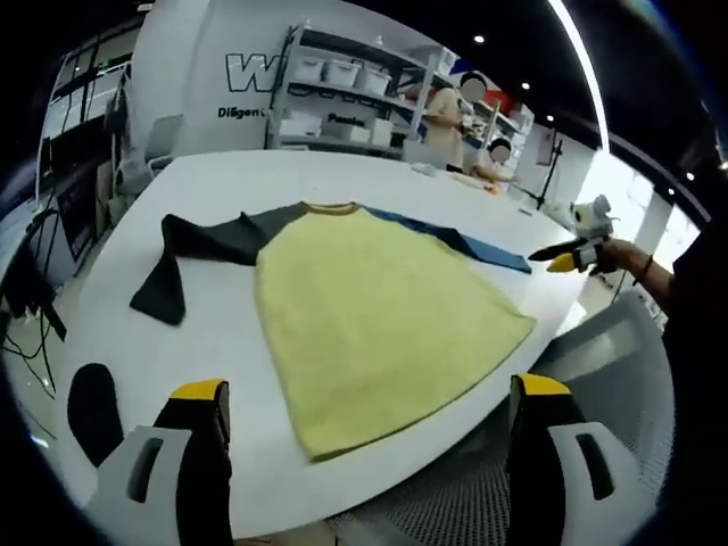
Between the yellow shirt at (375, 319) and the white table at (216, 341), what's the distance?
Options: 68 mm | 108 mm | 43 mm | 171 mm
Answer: 171 mm
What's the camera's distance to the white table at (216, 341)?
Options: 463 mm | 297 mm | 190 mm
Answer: 190 mm
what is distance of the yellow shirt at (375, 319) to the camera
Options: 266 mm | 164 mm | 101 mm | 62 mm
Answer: 266 mm
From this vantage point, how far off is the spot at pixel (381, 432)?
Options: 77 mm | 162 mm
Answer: 162 mm
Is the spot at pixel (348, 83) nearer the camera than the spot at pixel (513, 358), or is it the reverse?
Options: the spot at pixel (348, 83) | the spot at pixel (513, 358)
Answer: the spot at pixel (513, 358)
